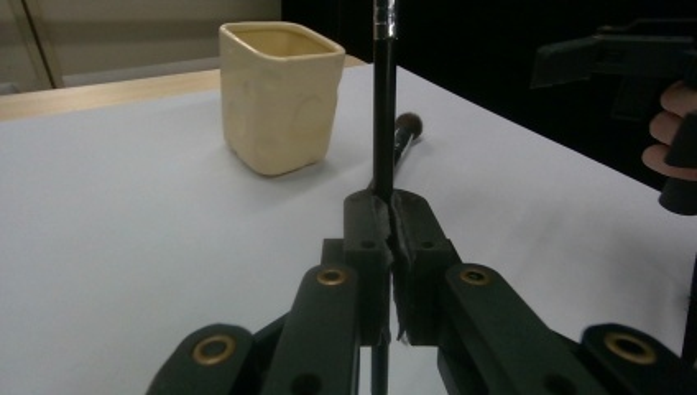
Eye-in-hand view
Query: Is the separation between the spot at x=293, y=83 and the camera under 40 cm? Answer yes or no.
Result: Yes.
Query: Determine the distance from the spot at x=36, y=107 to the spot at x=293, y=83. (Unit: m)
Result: About 0.303 m, straight-line.
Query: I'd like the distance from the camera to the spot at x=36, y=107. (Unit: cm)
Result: It's roughly 36.8 cm from the lens.
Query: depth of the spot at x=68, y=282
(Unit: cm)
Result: I'd say 20.6 cm.
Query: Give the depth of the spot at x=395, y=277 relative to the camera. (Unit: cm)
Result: The spot at x=395, y=277 sits about 8.6 cm away.
